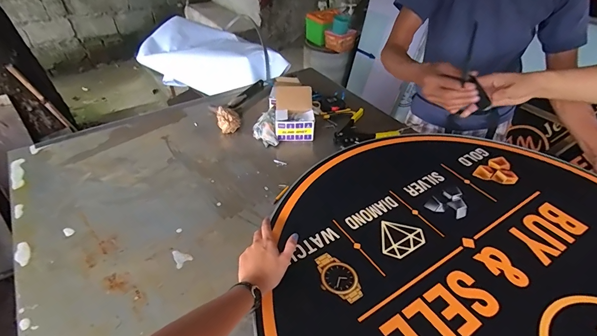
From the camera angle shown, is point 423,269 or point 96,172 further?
point 96,172

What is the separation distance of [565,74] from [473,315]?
1.777 feet

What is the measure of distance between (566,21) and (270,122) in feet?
2.969

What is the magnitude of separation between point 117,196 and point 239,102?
0.591 meters

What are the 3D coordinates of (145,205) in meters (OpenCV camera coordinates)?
(-0.433, 0.106, 0.939)

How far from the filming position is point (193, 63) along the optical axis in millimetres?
1860

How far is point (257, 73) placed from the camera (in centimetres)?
155.7

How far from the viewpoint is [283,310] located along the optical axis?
0.541 metres

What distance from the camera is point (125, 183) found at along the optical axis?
1.001 meters

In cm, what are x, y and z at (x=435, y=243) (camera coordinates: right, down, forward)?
(27.0, 14.8, 65.0)

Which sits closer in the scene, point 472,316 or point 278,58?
point 472,316

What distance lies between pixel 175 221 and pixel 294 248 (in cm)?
42.1

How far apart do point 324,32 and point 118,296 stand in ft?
7.628

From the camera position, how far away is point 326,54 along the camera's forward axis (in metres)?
2.635

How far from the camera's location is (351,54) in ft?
8.619

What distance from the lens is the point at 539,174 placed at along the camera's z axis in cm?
80.3

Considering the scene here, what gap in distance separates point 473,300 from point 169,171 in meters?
0.886

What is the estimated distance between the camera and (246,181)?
3.304 feet

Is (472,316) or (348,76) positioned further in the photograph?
(348,76)

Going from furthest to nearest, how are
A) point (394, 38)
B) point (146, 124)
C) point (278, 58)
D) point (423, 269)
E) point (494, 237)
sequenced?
point (278, 58), point (146, 124), point (394, 38), point (494, 237), point (423, 269)

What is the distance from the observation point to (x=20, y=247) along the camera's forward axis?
32.14 inches

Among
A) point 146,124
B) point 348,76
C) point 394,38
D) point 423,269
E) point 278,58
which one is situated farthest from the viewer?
point 348,76

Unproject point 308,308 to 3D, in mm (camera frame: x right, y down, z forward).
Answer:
(16, 232, 547)
